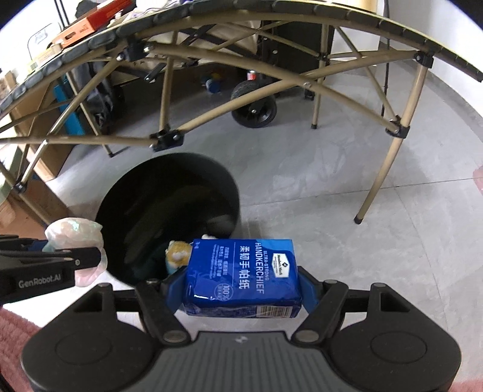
The breadth of the blue printed packet is about 6 cm.
The distance between the camera and the blue printed packet comes out to 12 cm.
